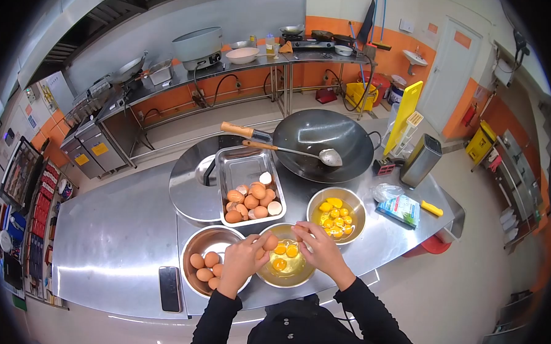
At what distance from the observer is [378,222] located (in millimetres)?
639

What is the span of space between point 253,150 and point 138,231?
1.987 feet

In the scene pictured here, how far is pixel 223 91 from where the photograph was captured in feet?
7.449

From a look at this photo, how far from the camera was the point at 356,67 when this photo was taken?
232.5 cm

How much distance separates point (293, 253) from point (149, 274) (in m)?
0.537

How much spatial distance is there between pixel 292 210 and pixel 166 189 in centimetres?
53.5

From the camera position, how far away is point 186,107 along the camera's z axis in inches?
91.96

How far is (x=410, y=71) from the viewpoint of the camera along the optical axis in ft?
7.736

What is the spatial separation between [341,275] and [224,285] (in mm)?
248

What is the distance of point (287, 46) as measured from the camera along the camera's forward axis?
1598 millimetres

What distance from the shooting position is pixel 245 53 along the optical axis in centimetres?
143.8

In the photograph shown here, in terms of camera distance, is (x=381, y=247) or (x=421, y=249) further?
(x=421, y=249)

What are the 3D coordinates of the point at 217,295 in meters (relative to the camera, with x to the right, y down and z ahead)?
(-0.125, 0.264, 0.333)

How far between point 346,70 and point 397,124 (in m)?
2.240

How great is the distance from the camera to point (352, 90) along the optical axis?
2.327m

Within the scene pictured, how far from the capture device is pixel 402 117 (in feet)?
2.103

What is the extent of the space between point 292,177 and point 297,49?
161.6 centimetres

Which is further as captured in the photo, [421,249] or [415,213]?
[421,249]

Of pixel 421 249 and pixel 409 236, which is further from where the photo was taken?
pixel 421 249

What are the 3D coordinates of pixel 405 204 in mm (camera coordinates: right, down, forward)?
(518, 122, 621)

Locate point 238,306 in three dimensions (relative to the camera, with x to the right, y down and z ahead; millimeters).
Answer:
(-89, 315, 356)
